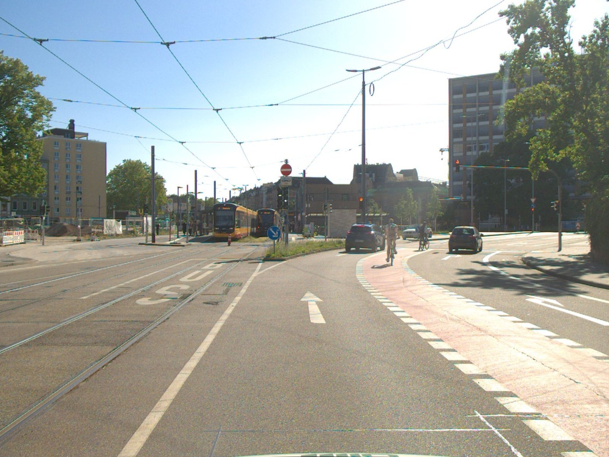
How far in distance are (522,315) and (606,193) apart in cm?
1533

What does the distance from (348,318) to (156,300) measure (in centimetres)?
432

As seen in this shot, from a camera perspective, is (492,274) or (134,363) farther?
(492,274)

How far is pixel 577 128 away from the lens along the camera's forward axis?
35.0 m

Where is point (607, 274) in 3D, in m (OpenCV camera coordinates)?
(9.88, 1.41, 19.84)

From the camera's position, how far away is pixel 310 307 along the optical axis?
11.6 m

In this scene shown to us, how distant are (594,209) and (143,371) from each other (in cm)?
2394

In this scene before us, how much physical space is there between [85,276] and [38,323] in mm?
9669

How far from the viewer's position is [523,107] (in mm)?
37995

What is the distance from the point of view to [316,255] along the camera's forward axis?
99.3ft

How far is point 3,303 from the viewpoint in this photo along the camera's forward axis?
40.2 feet

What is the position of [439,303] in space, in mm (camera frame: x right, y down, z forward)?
(2740, 1443, 12420)

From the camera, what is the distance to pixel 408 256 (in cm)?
3126

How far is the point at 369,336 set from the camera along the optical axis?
28.2ft

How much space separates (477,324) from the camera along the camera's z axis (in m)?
9.70

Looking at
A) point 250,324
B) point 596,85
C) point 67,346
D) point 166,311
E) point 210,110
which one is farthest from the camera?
point 596,85

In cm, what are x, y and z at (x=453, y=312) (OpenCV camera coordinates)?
(271, 145, 1112)

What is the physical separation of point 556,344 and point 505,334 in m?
0.80

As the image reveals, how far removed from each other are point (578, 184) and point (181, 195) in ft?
121

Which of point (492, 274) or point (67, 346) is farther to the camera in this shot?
point (492, 274)

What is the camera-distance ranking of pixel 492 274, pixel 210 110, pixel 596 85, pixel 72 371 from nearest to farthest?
pixel 72 371
pixel 492 274
pixel 210 110
pixel 596 85

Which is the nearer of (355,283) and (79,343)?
(79,343)

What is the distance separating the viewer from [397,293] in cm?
1431
